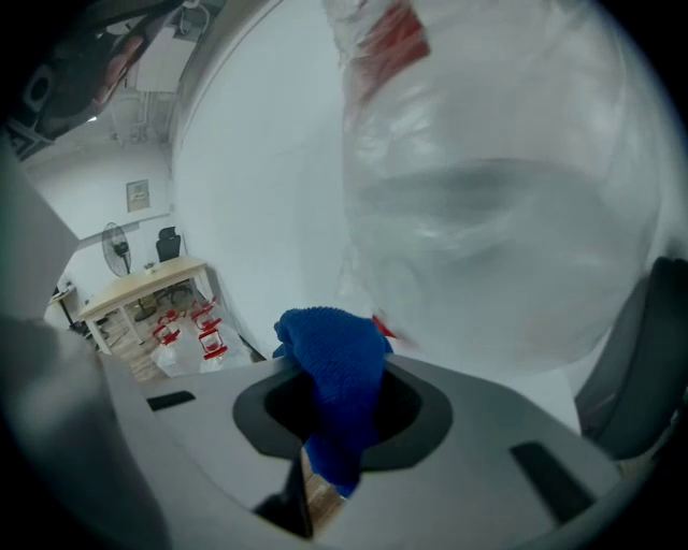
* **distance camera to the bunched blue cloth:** 7 centimetres
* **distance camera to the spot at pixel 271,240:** 51 centimetres
